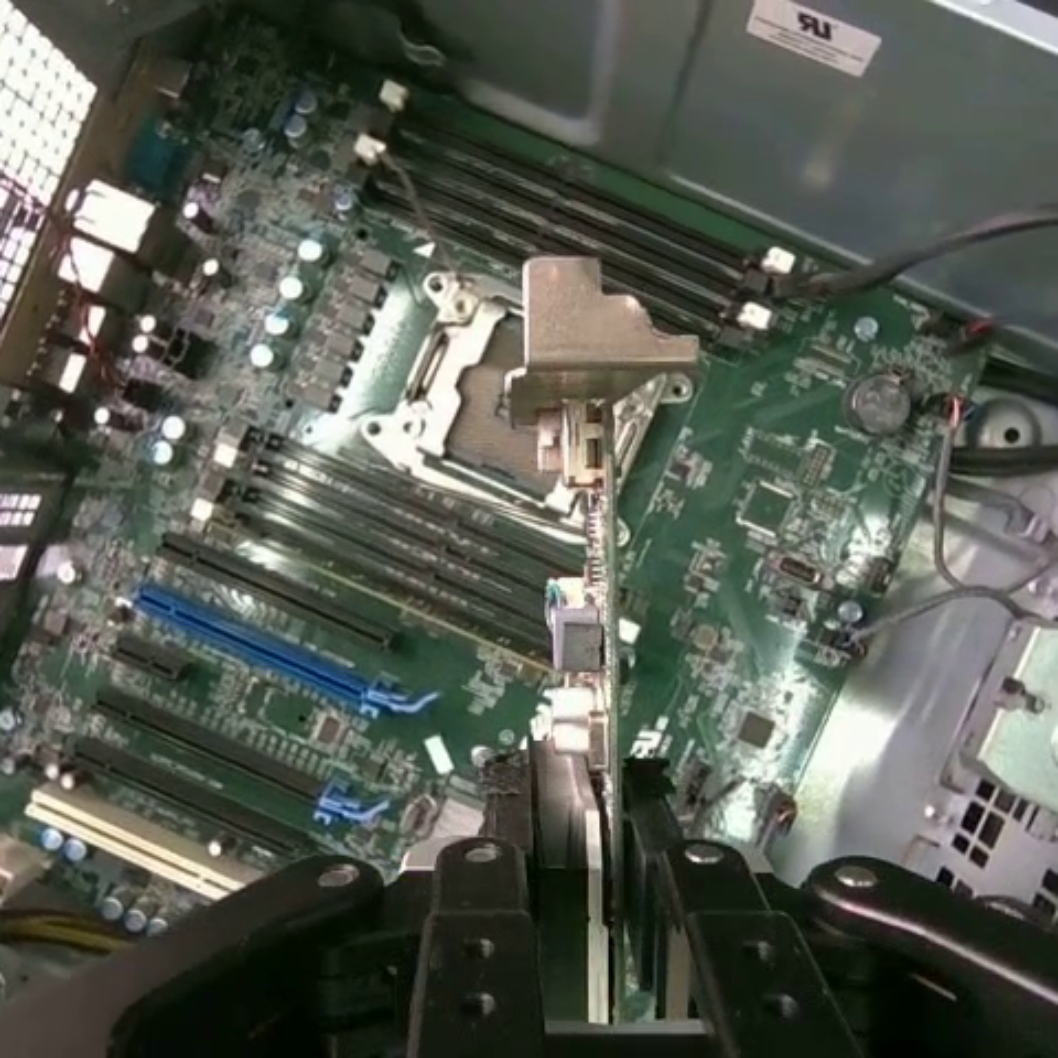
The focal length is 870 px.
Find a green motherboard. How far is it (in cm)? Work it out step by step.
Pixel: (256, 512)
Edge pixels: (90, 432), (820, 726)
Span in pixels = √((820 − 90)² + (726 − 432)²) = 787 px
True span ≈ 28.2 cm
Distance = focal length × true span ÷ span in pixels = 870 × 28.2 ÷ 787 = 31.2 cm
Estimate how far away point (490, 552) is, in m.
0.307
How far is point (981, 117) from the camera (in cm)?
19.9
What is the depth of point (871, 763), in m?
0.320
